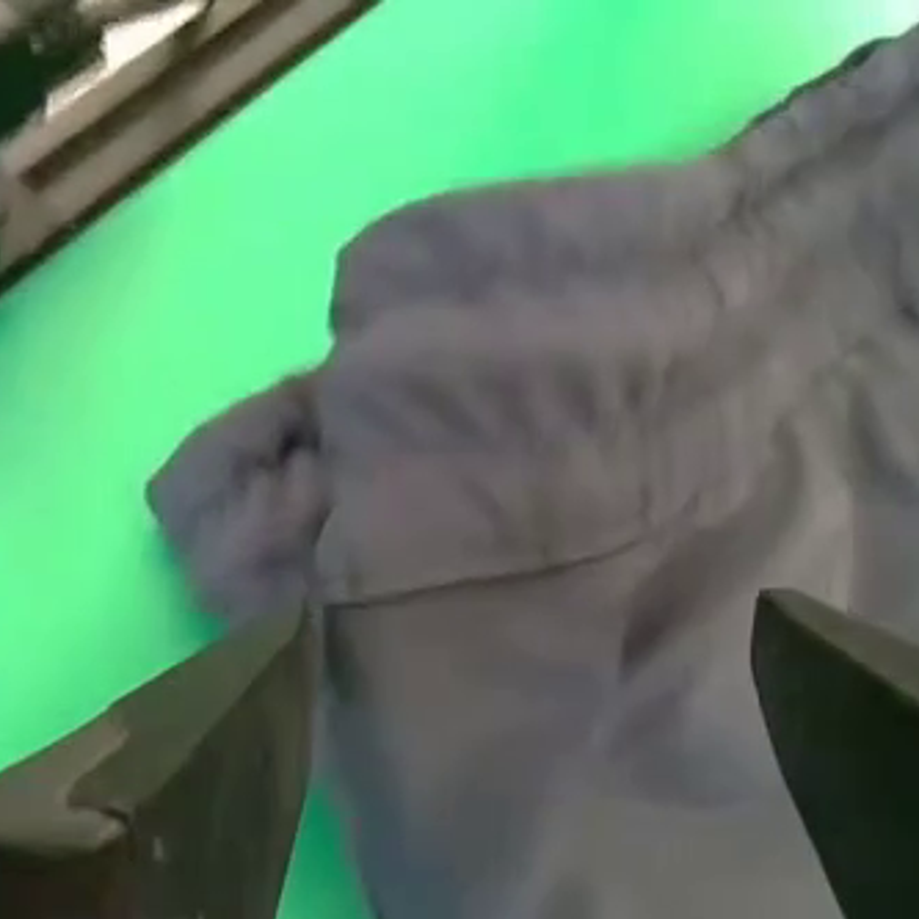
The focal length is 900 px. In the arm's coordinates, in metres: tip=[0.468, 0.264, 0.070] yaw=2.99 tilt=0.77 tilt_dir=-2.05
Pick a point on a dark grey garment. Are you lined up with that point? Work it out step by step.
Dark grey garment: pixel (785, 362)
Where the gripper would land if lowered vertically: (449, 683)
Error right in the image ~ 0.064 m
Error up in the image ~ 0.061 m
Image right, in the arm's axes = (cos(yaw), sin(yaw)) = (cos(2.99), sin(2.99)) = (-0.989, 0.151)
Image up, in the arm's axes = (-sin(yaw), cos(yaw)) = (-0.151, -0.989)
Move = error right * image right + error up * image up = 0.064 * (-0.989, 0.151) + 0.061 * (-0.151, -0.989) = (-0.073, -0.051) m
Goal = tip + move = (0.468, 0.264) + (-0.073, -0.051) = (0.395, 0.213) m
Distance to move = sqrt((-0.073)**2 + (-0.051)**2) = 0.089 m
Lined up (within 0.02 m)? 0.089 >= 0.02, so no
